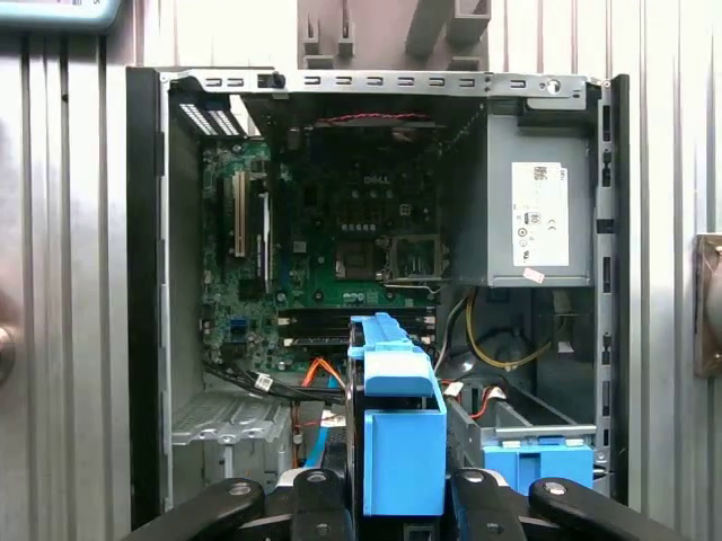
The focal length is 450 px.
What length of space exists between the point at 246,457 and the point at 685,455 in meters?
0.43

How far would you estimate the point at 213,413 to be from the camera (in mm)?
381

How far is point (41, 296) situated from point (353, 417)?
496mm

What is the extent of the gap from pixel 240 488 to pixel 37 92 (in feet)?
1.79

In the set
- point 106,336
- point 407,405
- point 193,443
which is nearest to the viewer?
point 407,405

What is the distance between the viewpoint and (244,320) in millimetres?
465

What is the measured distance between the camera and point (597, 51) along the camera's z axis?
1.643 feet

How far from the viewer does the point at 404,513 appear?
10.8 centimetres

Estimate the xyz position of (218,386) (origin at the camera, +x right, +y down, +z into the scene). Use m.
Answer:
(-0.137, 0.108, 0.438)

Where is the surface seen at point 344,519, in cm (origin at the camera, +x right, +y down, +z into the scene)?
(-0.3, 5.2, 9.5)

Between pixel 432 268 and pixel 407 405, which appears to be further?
pixel 432 268

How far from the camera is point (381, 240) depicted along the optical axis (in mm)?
468

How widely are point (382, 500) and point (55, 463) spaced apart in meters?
0.52

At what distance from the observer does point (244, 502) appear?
0.10m

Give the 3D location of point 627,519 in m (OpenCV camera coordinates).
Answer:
(0.057, 0.052, 0.094)

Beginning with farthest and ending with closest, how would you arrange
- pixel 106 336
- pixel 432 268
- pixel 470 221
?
1. pixel 106 336
2. pixel 432 268
3. pixel 470 221

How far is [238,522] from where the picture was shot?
99mm

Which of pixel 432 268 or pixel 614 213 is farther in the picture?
pixel 432 268

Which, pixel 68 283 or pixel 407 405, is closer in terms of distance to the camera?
pixel 407 405

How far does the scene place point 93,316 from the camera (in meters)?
0.48

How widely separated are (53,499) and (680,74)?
0.84 meters

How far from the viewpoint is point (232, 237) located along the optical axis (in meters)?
0.46

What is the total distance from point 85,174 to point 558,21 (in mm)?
550
